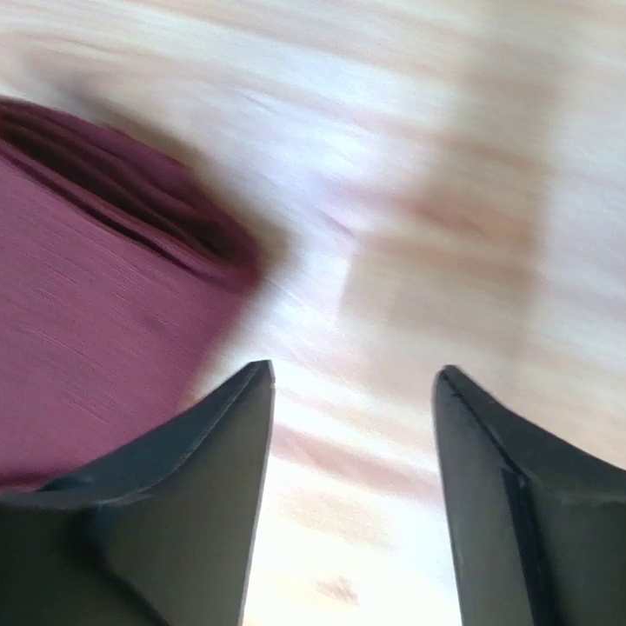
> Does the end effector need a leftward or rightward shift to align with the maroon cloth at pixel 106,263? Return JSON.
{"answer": "left"}
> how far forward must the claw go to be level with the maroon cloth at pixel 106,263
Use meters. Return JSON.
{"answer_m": 0.029}
